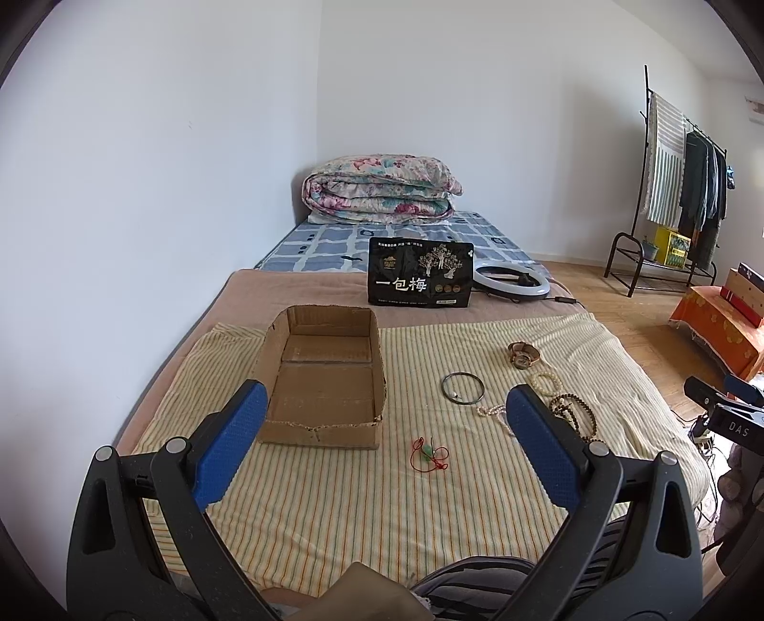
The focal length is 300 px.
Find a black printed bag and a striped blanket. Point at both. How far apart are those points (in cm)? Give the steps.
Black printed bag: at (420, 277), depth ~ 65.1 cm
Striped blanket: at (334, 502), depth ~ 27.7 cm
Difference in the image plane ~ 31.5 cm
Depth difference = 65.1 - 27.7 = 37.4 cm
Straight-line distance = sqrt(difference in the image plane**2 + depth difference**2) = sqrt(31.5**2 + 37.4**2) = 48.9 cm
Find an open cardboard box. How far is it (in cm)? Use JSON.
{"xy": [325, 378], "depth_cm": 45.1}
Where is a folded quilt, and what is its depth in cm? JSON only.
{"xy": [382, 189], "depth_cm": 130.1}
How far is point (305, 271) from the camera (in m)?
0.85
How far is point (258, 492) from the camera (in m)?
0.27
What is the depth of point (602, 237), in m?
1.86
